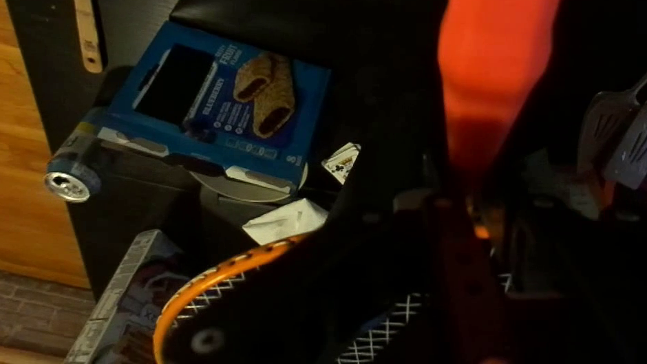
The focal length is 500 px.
Question: Test: the blue box width greater than 0.1 meters?
Answer: yes

Question: Guess how far the blue box is from the lens. Answer in a sentence.
Answer: I'd say 0.558 meters.

